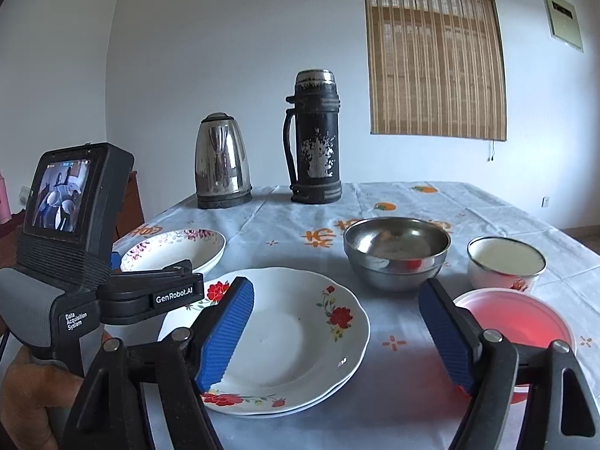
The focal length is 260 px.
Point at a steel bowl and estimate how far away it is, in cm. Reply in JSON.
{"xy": [392, 247], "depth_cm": 33.2}
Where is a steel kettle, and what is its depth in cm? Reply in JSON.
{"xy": [221, 165], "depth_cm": 63.7}
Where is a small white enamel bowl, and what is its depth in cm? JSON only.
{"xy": [499, 262], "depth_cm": 30.4}
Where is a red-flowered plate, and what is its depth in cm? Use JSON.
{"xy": [304, 339], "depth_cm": 22.0}
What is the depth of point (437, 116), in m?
1.851
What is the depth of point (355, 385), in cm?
17.5
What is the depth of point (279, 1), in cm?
157.4
